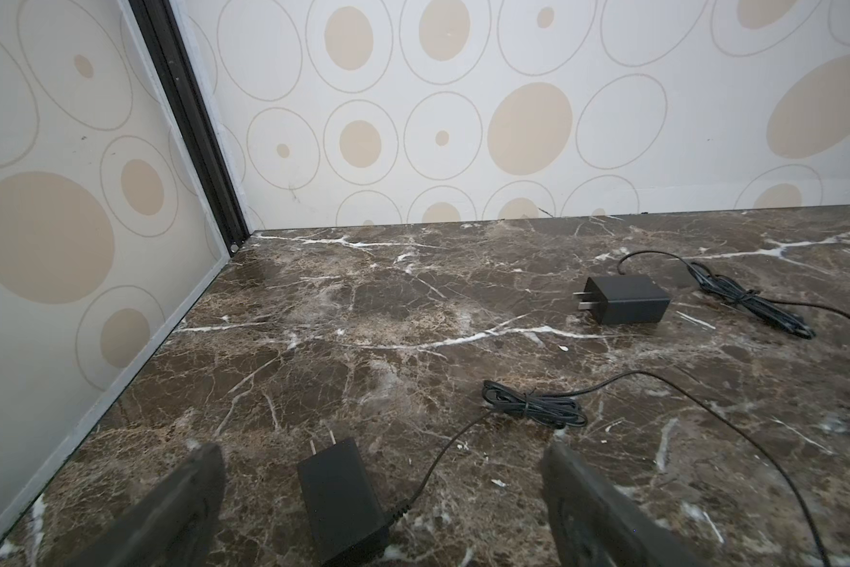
Given the gripper's current pointing direction, how far ahead of the fingertips is the black cube adapter at 624,298?
=> Roughly 163 millimeters.
With respect to the gripper, is the black cube adapter at 624,298 located on the left or on the right?
=> For the black cube adapter at 624,298, it's right.
